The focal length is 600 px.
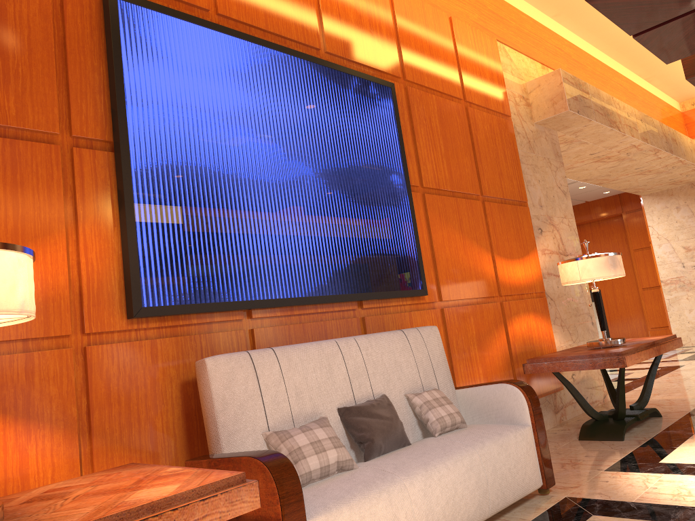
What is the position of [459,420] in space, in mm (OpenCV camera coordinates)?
(564, 930, 3040)

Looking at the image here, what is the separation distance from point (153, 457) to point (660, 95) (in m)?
9.93

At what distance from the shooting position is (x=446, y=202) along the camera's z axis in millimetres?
4345

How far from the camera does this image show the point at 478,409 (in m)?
3.32

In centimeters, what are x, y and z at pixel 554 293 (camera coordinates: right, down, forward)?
(186, 51, 541)

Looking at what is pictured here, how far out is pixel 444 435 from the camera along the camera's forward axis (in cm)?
295

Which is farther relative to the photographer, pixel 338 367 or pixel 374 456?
pixel 338 367

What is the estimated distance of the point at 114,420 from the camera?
2.31 metres

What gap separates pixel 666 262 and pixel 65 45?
422 inches

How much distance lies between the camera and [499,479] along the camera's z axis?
2.75 m

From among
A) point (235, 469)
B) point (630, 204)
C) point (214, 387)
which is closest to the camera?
point (235, 469)

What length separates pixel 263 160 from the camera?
309 centimetres

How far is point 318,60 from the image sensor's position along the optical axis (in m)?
3.56

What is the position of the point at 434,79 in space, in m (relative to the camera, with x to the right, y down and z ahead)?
(0.67, -1.20, 4.60)

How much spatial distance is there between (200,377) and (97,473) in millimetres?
511

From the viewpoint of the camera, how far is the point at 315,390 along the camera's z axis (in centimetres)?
268

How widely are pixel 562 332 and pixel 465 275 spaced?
5.22ft

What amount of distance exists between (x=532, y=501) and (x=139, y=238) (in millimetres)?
2295

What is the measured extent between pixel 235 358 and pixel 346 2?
2.59 meters

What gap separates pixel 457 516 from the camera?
8.17ft

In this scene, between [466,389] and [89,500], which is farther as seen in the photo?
[466,389]

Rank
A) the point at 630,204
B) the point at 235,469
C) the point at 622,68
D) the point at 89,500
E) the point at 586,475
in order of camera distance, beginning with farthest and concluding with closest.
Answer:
the point at 630,204 > the point at 622,68 > the point at 586,475 > the point at 235,469 > the point at 89,500

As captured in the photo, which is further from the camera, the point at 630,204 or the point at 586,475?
the point at 630,204
